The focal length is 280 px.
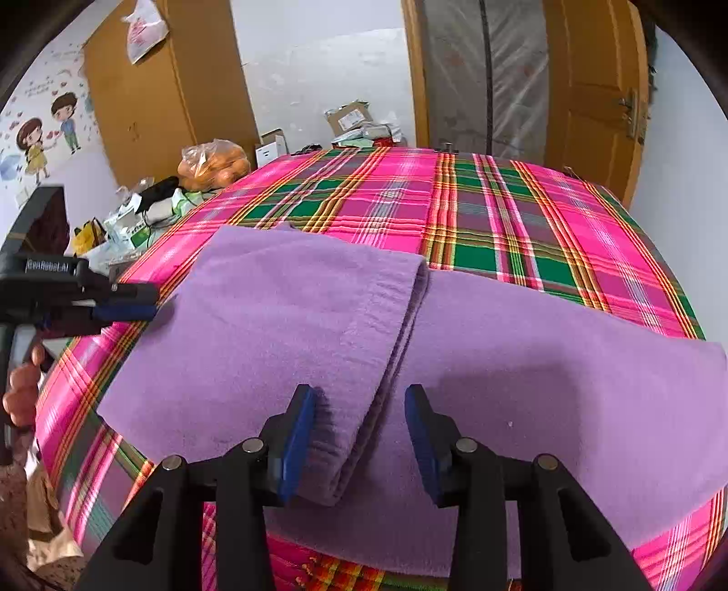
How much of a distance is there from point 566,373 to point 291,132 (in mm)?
1756

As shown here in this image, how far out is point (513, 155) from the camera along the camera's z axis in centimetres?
138.5

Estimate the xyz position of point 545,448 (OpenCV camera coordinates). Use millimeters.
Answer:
(84, 59, 97)

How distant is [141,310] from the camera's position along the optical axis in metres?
0.177

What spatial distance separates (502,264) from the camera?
0.208 metres

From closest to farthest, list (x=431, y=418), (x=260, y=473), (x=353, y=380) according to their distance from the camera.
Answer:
1. (x=260, y=473)
2. (x=431, y=418)
3. (x=353, y=380)

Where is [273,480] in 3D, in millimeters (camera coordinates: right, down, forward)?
(-24, 45, 65)

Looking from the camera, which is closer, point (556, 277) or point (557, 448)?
point (557, 448)

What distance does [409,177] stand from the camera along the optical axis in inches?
14.12

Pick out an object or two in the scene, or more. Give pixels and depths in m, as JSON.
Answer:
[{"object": "purple cloth", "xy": [318, 318], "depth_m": 0.155}, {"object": "plaid bed", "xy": [523, 213], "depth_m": 0.265}]

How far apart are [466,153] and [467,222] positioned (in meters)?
0.307

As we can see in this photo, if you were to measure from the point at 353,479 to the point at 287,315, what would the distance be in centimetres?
9.8

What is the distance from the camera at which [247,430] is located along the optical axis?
120 mm

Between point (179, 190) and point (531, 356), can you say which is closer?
point (531, 356)

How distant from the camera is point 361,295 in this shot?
0.156m

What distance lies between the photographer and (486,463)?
6.5 centimetres

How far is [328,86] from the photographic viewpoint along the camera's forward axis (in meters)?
1.109

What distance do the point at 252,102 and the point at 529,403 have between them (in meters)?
1.881
